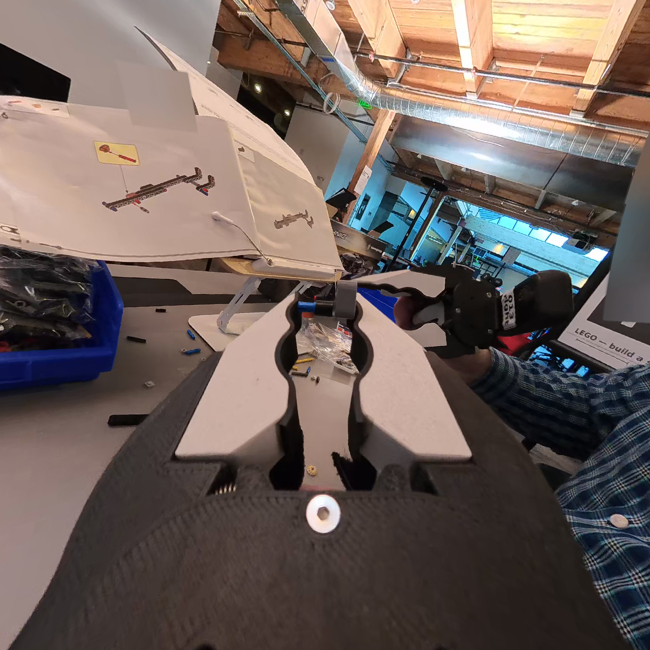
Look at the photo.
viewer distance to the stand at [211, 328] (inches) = 20
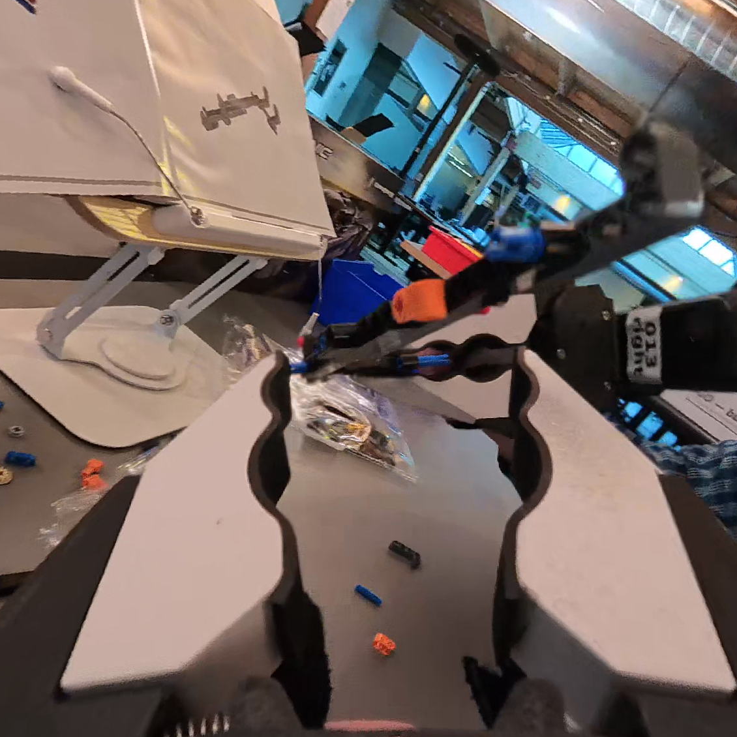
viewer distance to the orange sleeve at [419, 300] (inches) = 5
